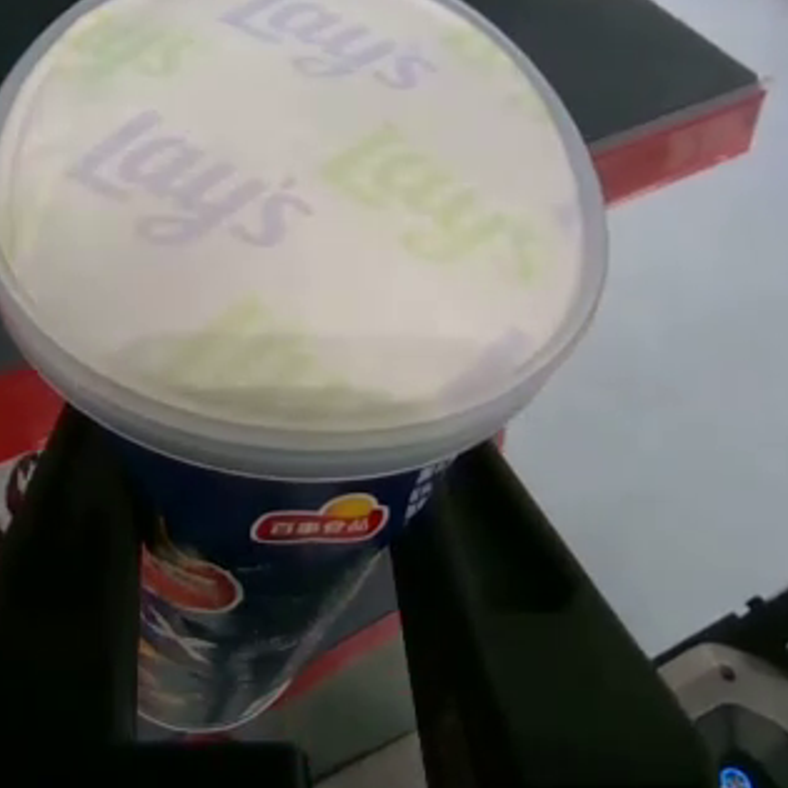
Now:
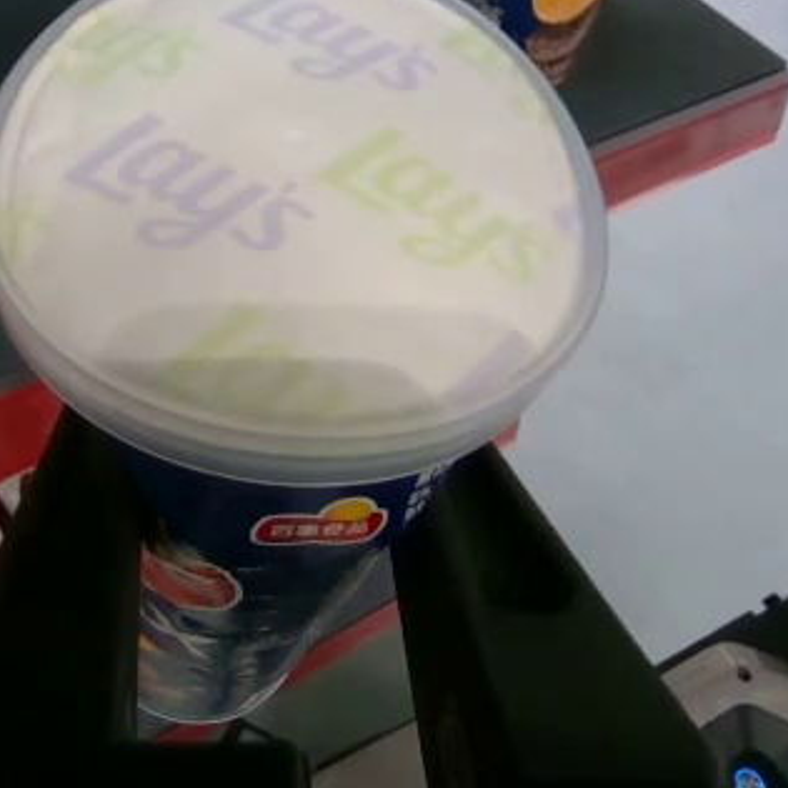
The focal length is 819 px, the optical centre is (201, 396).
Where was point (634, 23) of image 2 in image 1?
[608, 34]
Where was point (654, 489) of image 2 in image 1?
[642, 508]
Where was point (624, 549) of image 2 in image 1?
[612, 568]
